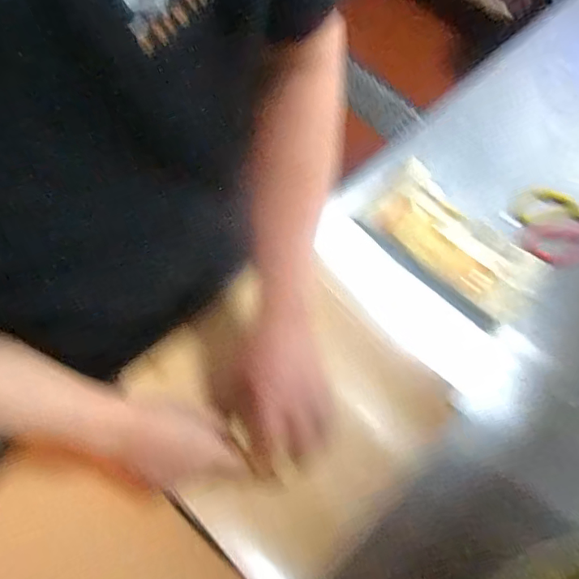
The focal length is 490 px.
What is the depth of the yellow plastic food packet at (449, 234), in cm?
66.9
